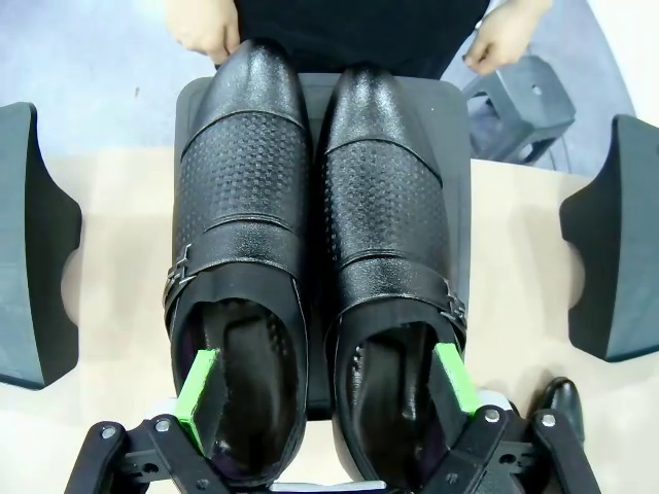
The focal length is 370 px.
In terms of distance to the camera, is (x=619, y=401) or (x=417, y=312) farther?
(x=619, y=401)

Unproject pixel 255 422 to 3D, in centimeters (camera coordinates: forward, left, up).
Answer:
(14.4, 3.1, -7.2)

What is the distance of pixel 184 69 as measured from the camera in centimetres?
124.7

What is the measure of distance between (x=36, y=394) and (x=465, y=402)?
0.409 metres

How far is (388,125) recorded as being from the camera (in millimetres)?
195

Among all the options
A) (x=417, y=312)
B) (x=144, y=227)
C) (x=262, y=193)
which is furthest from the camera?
(x=144, y=227)

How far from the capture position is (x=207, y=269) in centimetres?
15.4

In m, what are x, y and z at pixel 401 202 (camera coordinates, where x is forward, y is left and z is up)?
(0.179, -0.035, 0.025)

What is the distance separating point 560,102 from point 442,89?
1003 mm

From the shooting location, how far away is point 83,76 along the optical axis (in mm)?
1205

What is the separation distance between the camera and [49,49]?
1217mm

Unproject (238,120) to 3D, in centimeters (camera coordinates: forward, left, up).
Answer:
(18.3, 4.7, 6.9)

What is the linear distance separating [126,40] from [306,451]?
65.64 inches

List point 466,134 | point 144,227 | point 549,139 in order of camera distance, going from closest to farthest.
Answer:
point 466,134 < point 144,227 < point 549,139

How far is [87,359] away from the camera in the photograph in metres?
0.301

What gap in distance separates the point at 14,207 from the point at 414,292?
1.002 feet

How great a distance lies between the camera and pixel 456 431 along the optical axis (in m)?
0.098

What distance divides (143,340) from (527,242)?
397 mm

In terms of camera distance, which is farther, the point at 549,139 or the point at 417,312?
the point at 549,139

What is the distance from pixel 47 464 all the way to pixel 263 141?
1.325ft

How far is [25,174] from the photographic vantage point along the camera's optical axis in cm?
22.6

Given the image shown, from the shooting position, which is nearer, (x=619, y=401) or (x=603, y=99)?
(x=619, y=401)

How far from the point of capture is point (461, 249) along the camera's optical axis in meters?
0.253
